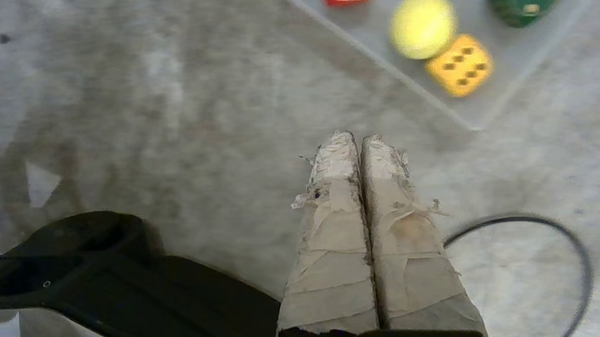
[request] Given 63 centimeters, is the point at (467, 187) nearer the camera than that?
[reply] Yep
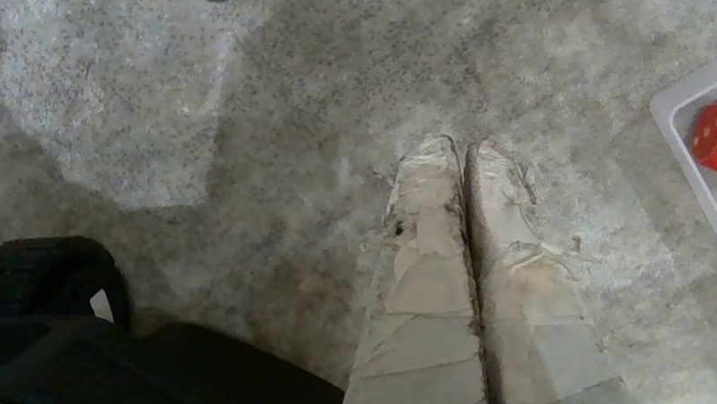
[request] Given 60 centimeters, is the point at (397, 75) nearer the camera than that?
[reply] Yep
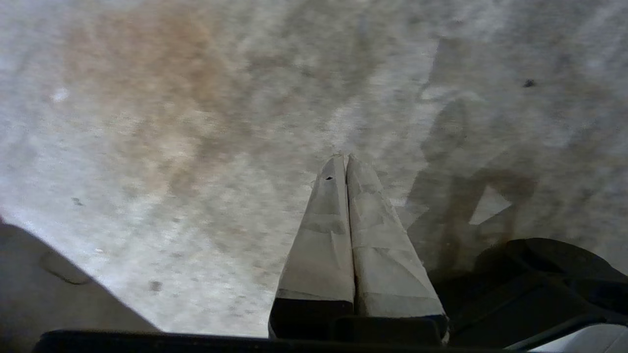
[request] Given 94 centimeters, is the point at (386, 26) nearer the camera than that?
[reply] Yep
